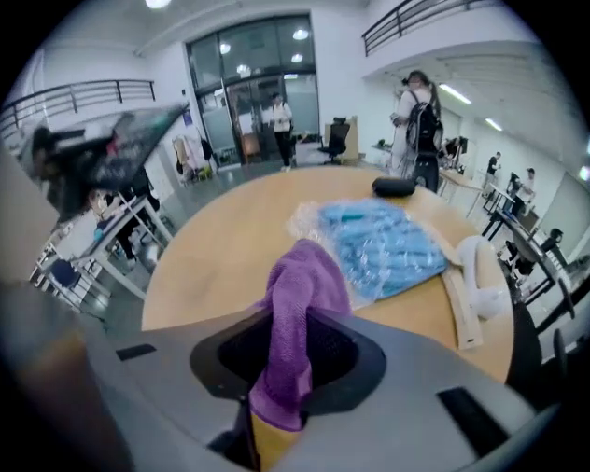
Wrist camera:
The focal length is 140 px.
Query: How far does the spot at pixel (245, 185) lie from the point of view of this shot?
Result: 604 mm
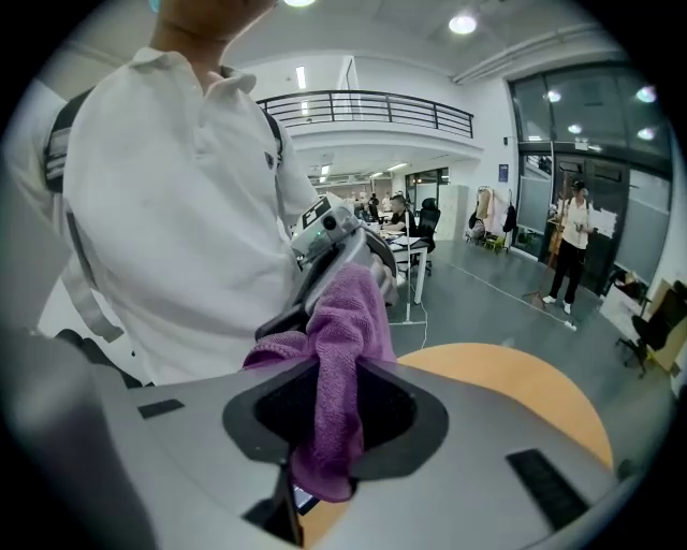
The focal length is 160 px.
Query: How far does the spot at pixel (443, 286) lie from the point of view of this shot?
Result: 2123 mm
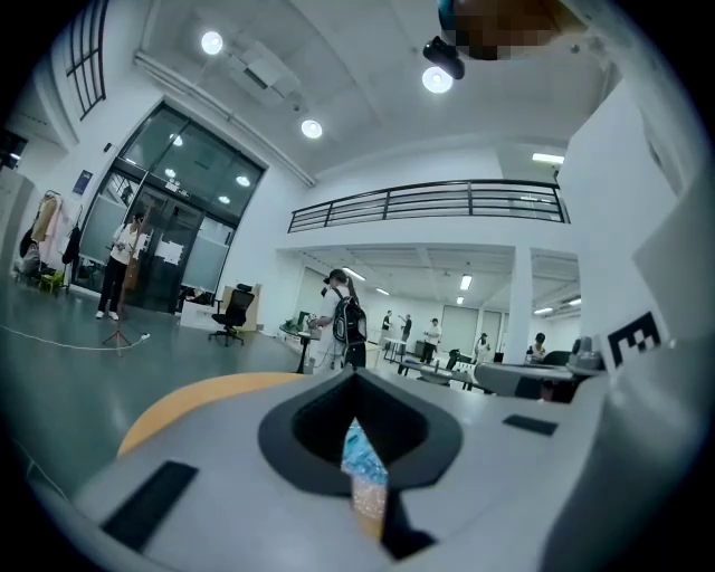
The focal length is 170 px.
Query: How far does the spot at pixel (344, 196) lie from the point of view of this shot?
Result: 3868 mm
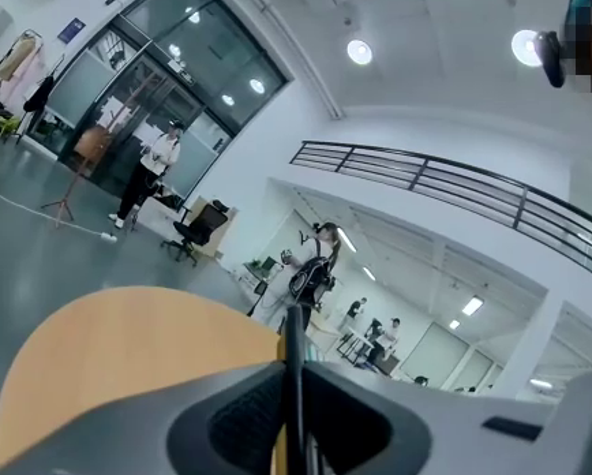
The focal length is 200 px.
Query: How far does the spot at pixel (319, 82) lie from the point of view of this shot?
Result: 4291 mm
